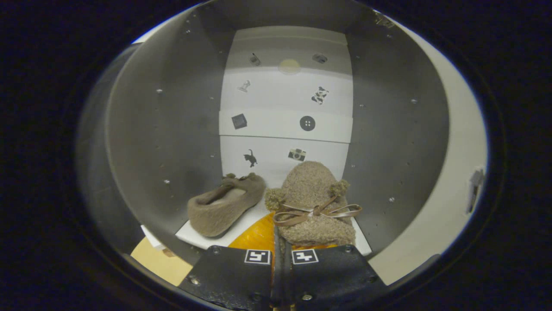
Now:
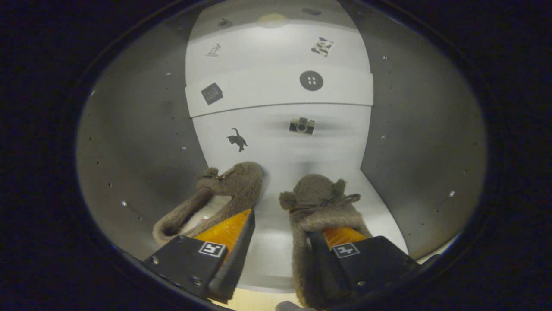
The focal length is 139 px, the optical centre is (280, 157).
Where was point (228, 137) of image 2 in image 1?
[244, 155]
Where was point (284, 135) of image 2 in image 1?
[284, 160]
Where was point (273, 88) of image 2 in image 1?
[281, 126]
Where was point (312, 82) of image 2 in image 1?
[308, 124]
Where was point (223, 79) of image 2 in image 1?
[249, 112]
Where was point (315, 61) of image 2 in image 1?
[313, 108]
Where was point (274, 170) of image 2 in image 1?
[272, 183]
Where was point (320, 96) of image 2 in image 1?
[312, 135]
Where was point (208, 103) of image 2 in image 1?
[236, 127]
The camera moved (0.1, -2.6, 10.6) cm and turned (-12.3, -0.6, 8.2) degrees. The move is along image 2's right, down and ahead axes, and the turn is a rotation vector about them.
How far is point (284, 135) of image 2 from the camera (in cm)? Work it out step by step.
Match in image 1: (284, 160)
Lens distortion: small
Without the rotation = (284, 160) rotated by (12.3, 0.6, -8.2) degrees = (284, 129)
Disparity in y = 129 - 135 = -6 px, too small to triangulate
Estimated depth ~ 23.3 cm
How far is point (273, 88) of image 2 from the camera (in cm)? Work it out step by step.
Match in image 1: (281, 126)
Lens distortion: too large to triangulate
Estimated depth ~ 19.4 cm
